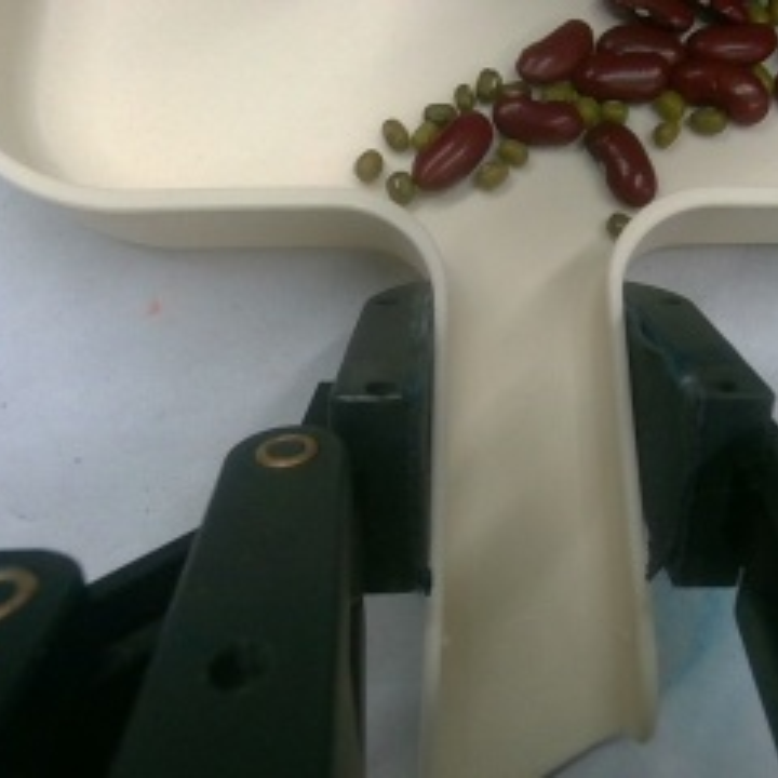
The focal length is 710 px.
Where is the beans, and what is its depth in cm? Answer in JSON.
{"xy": [643, 79], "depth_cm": 10.9}
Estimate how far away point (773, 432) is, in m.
0.07
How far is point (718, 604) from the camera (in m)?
0.10
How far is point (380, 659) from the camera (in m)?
0.09
